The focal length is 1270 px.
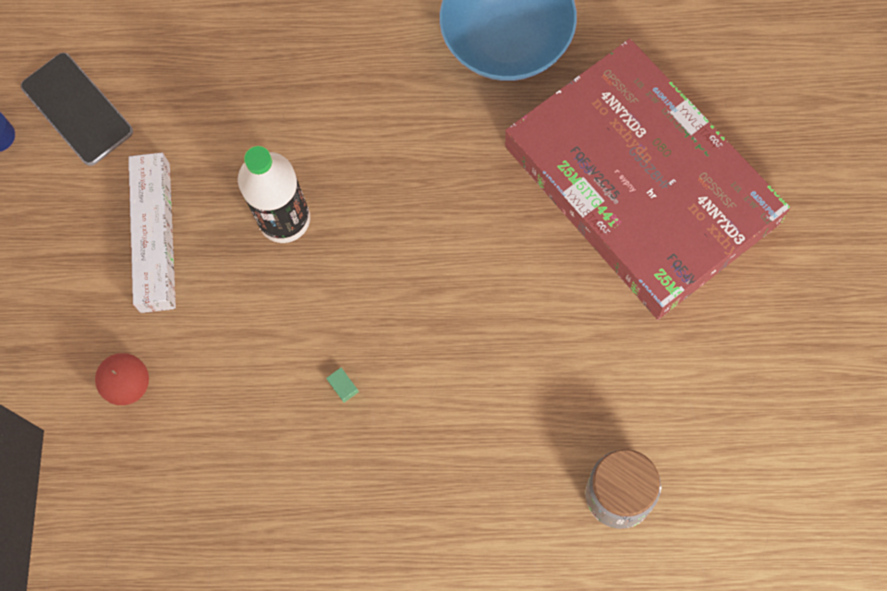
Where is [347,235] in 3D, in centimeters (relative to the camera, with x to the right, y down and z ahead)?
(-12.1, -7.7, 160.7)

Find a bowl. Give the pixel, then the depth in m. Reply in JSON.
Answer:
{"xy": [507, 34], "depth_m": 1.680}

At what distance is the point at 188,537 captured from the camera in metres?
1.499

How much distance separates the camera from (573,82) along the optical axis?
1599mm

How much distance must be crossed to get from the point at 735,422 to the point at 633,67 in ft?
1.512

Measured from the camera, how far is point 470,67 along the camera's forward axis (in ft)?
5.264

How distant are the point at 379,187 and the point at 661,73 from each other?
0.384m

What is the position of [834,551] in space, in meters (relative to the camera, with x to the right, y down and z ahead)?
(0.451, 0.296, 1.463)

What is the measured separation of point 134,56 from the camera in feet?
5.569

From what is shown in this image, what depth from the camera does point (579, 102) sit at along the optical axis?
1590 mm

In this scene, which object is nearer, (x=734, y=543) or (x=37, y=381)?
(x=734, y=543)

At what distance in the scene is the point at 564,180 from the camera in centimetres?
155.9

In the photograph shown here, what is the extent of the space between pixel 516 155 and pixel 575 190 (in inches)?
4.14

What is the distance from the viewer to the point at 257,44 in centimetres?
169.5

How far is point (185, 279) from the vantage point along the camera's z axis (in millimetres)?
1598

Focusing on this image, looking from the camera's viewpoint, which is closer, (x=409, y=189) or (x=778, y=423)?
(x=778, y=423)

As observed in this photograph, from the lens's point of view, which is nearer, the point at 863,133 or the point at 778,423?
the point at 778,423

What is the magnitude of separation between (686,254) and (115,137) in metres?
0.746

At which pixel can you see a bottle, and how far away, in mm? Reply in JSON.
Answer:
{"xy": [273, 195], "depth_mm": 1476}
